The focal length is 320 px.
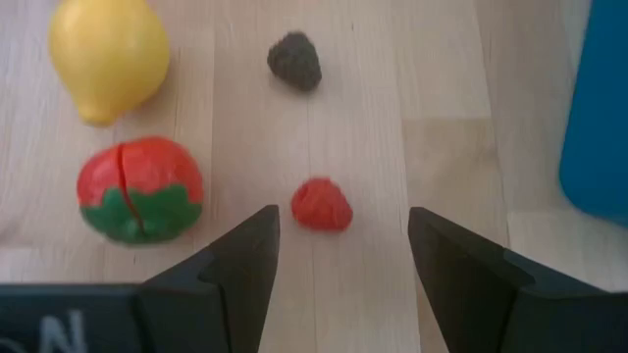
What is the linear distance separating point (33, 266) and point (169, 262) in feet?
0.19

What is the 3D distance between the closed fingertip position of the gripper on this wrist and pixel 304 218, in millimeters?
30

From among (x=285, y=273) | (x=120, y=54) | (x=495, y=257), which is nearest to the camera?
(x=495, y=257)

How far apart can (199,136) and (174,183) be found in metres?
0.05

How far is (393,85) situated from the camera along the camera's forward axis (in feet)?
0.55

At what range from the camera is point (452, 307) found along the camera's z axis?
0.260ft

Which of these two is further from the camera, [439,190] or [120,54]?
[439,190]

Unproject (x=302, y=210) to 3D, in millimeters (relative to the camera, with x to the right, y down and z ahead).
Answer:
(-4, 15, 136)

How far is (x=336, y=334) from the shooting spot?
0.466ft

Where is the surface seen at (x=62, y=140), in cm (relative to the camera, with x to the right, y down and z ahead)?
(-12.1, -1.7, 15.2)

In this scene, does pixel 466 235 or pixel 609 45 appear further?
pixel 609 45

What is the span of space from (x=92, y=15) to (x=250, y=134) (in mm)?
77

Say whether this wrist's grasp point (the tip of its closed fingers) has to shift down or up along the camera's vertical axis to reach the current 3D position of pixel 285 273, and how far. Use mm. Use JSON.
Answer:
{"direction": "down", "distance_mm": 26}

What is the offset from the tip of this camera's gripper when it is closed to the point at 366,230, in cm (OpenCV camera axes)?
(1.5, 0.8, 4.3)

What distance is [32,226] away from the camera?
0.14 meters

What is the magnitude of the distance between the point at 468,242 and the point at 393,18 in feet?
0.47

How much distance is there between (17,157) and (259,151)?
11.4 cm

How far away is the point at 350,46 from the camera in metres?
0.17

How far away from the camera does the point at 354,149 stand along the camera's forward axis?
0.16 meters

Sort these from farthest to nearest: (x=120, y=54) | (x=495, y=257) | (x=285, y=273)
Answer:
1. (x=285, y=273)
2. (x=120, y=54)
3. (x=495, y=257)

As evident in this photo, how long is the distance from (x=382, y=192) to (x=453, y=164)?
0.132 feet

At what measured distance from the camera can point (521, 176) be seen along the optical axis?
16.1 cm

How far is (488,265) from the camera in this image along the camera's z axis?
0.219ft

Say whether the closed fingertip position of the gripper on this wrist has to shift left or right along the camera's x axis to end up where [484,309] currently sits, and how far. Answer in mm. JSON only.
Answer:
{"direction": "right", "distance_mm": 26}

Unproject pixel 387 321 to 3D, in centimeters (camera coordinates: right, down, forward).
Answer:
(3.4, 6.6, 14.4)

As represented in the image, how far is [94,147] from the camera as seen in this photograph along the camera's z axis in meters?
0.15

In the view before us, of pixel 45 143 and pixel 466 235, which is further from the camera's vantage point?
pixel 45 143
